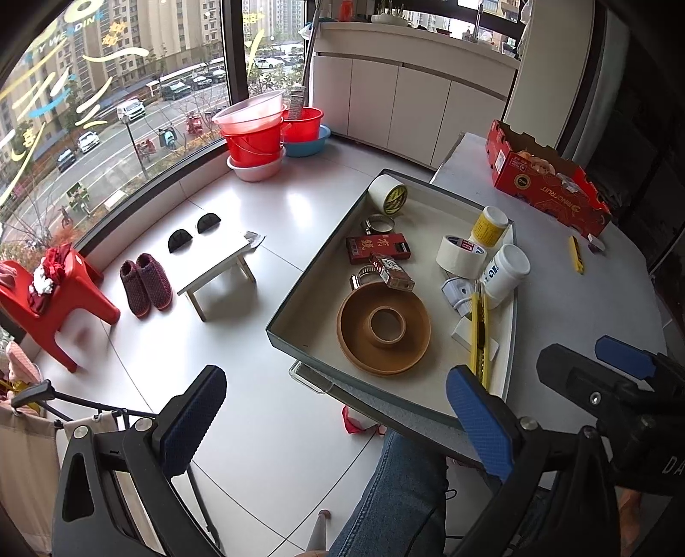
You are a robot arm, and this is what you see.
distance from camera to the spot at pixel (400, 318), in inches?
8.8 inches or so.
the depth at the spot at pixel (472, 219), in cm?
About 33.4 centimeters from the camera.
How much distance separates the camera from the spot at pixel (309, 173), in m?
Maybe 1.337 meters.
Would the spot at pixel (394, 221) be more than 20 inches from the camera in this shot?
No.
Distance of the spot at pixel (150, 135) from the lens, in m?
0.920 meters.
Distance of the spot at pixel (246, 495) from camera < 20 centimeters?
No.
